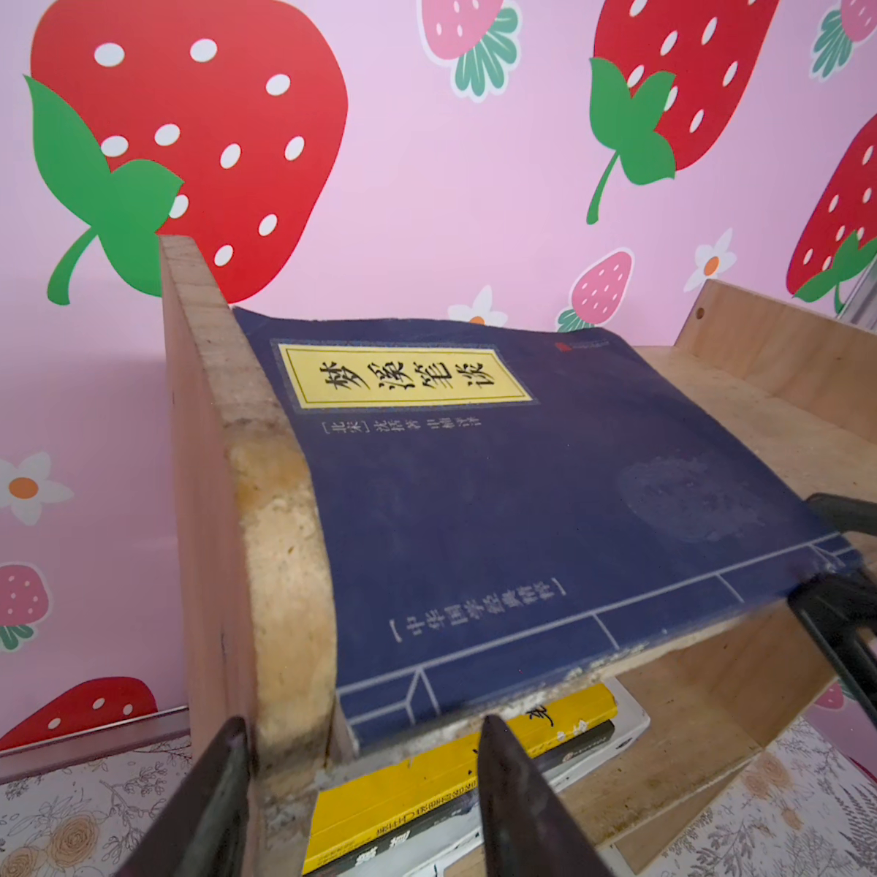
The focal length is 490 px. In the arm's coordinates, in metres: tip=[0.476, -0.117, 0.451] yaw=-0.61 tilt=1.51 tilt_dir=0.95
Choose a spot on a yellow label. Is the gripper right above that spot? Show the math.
Yellow label: at (340, 376)
Where the gripper would land: (362, 745)
Gap right in the image ≈ -0.011 m
Gap up in the image ≈ 0.102 m
Image right, in the arm's axes = (cos(yaw), sin(yaw)) = (cos(-0.61), sin(-0.61)) = (0.820, -0.573)
Image up, in the arm's axes = (-sin(yaw), cos(yaw)) = (0.573, 0.820)
Move = gap right × image right + gap up × image up = -0.011 × (0.820, -0.573) + 0.102 × (0.573, 0.820) = (0.049, 0.090) m
Goal = tip + move = (0.476, -0.117) + (0.049, 0.090) = (0.525, -0.027) m
Length of the move = √(0.049² + 0.090²) = 0.102 m
Lined up (within 0.02 m)? 0.102 ≥ 0.02, so no
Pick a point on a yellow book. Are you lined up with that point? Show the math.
Yellow book: at (384, 799)
Where the gripper would land: (362, 745)
Gap right in the image ≈ 0.029 m
Gap up in the image ≈ 0.072 m, after correcting for the viewing angle (in raw pixels, the point is below the landing spot)
Image right, in the arm's axes = (cos(yaw), sin(yaw)) = (cos(-0.61), sin(-0.61)) = (0.820, -0.573)
Image up, in the arm's axes = (-sin(yaw), cos(yaw)) = (0.573, 0.820)
Move = gap right × image right + gap up × image up = 0.029 × (0.820, -0.573) + 0.072 × (0.573, 0.820) = (0.065, 0.042) m
Goal = tip + move = (0.476, -0.117) + (0.065, 0.042) = (0.541, -0.075) m
Length of the move = √(0.065² + 0.042²) = 0.077 m
Lined up (within 0.02 m)? 0.077 ≥ 0.02, so no
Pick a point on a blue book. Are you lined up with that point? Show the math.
Blue book: at (555, 522)
Where the gripper would land: (362, 745)
Gap right in the image ≈ 0.055 m
Gap up in the image ≈ 0.056 m
Image right, in the arm's axes = (cos(yaw), sin(yaw)) = (cos(-0.61), sin(-0.61)) = (0.820, -0.573)
Image up, in the arm's axes = (-sin(yaw), cos(yaw)) = (0.573, 0.820)
Move = gap right × image right + gap up × image up = 0.055 × (0.820, -0.573) + 0.056 × (0.573, 0.820) = (0.077, 0.014) m
Goal = tip + move = (0.476, -0.117) + (0.077, 0.014) = (0.553, -0.103) m
Length of the move = √(0.077² + 0.014²) = 0.078 m
Lined up (within 0.02 m)? 0.078 ≥ 0.02, so no
